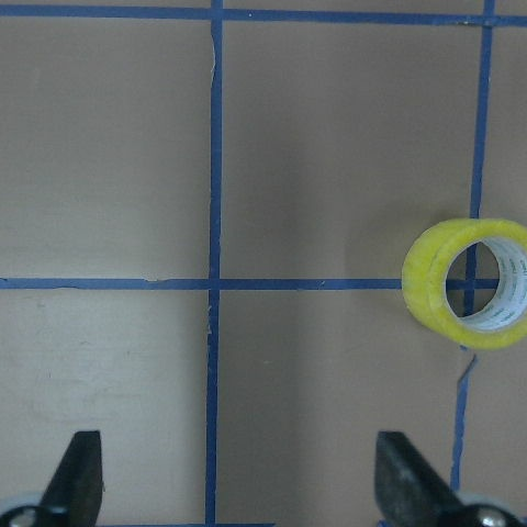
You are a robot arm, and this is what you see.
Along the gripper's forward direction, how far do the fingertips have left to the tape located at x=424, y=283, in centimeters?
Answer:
around 28.2 cm
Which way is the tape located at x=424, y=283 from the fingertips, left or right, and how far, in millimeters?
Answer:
right by 182 mm
